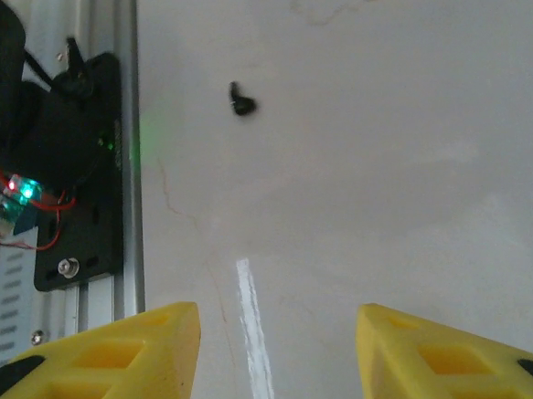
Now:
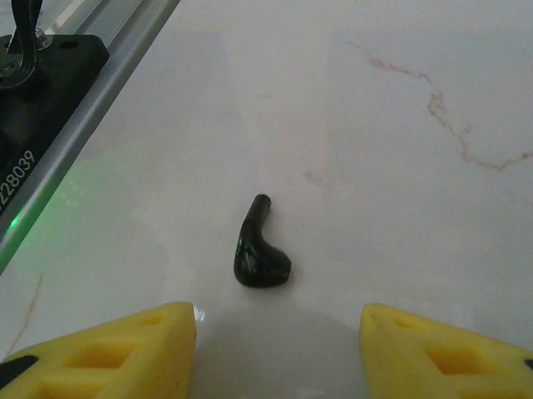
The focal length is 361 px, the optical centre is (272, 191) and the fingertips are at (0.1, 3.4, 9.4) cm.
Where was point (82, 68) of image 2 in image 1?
[112, 72]
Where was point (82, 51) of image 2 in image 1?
[105, 64]
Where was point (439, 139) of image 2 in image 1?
[298, 22]
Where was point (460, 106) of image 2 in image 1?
[305, 0]
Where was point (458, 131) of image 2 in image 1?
[306, 13]
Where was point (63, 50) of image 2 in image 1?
[95, 68]
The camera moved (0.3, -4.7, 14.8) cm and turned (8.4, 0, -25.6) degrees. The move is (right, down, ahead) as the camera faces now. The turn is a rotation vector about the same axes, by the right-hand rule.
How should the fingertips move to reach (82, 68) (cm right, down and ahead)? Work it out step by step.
Match in image 1: (112, 72)
Lens distortion: small
With the camera's turn undone = (112, 72) rotated by (-8.4, 0, 25.6) degrees = (172, 73)
Parallax in x = 172 - 82 = 90 px
Pixels from centre = 172 - 272 = -100 px
Depth = (focal length × move right - pixels from centre × move ahead) / parallax = (361 × 0.3 - (-100) × 14.8) / 90 = (108.3 - (-1480)) / 90 = 1588.3 / 90 = 17.6 cm
Right of the camera = (x - centre x) × depth / focal length = (82 - 272) × 17.6 / 361 = -9.3 cm
Down from the camera = (y - centre y) × depth / focal length = (68 - 191) × 17.6 / 361 = -6.0 cm
From the fingertips = (right, down, depth) - fingertips = (-9.3, -6.0, 17.6) - (0.1, 3.4, 9.4) = (-9.4, -9.4, 8.2) cm
Between the fingers? no
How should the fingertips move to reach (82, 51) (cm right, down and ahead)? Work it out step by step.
Match in image 1: (105, 64)
Lens distortion: small
With the camera's turn undone = (105, 64) rotated by (-8.4, 0, 25.6) degrees = (170, 64)
Parallax in x = 170 - 82 = 88 px
Pixels from centre = 170 - 272 = -102 px
Depth = (focal length × move right - pixels from centre × move ahead) / parallax = (361 × 0.3 - (-102) × 14.8) / 88 = (108.3 - (-1509.6)) / 88 = 1617.9 / 88 = 18.4 cm
Right of the camera ≈ -9.8 cm
Down from the camera ≈ -7.3 cm
From the fingertips = (right, down, depth) - fingertips = (-9.8, -7.3, 18.4) - (0.1, 3.4, 9.4) = (-9.9, -10.7, 9.0) cm
Between the fingers? no
